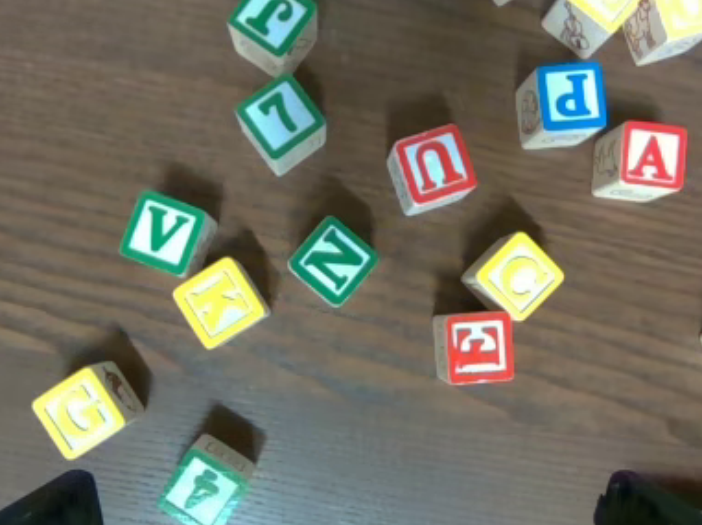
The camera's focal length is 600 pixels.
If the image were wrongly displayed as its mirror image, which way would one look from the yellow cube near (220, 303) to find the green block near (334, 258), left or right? Left
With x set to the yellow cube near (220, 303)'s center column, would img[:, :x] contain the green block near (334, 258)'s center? No
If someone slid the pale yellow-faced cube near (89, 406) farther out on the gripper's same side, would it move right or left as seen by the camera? Left
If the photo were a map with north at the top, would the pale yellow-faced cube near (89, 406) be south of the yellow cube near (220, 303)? Yes
